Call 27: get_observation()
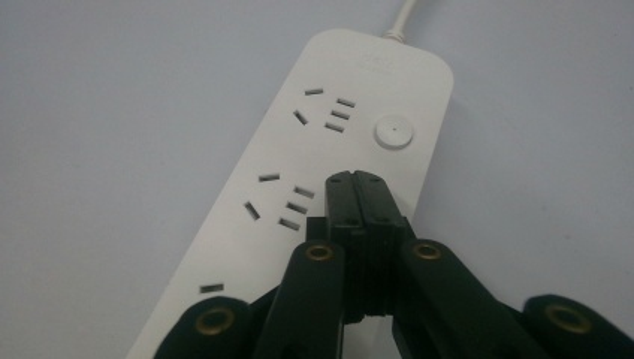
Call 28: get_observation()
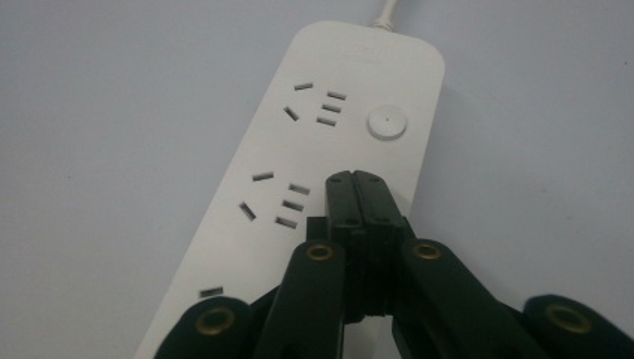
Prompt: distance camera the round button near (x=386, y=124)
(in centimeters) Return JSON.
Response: {"answer_cm": 12.1}

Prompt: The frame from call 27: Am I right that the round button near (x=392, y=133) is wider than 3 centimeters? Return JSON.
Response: {"answer": false}

